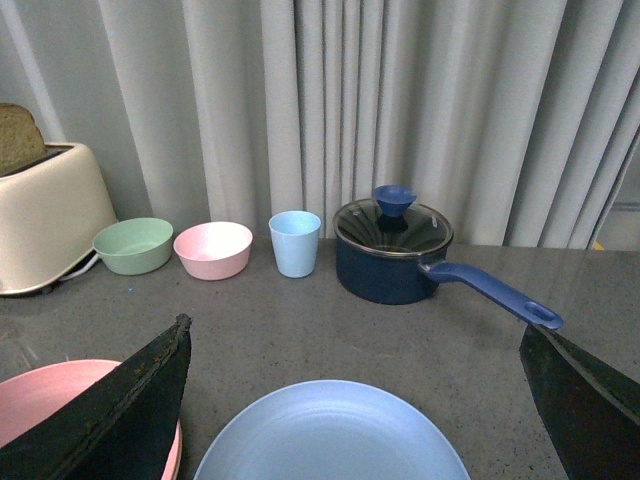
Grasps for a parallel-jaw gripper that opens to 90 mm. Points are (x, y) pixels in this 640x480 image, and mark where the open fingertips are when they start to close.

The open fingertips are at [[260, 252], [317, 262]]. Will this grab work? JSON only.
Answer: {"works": false, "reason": "slips"}

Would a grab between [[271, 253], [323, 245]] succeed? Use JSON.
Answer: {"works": true}

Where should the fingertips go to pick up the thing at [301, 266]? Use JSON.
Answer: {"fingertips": [[265, 251], [326, 248]]}

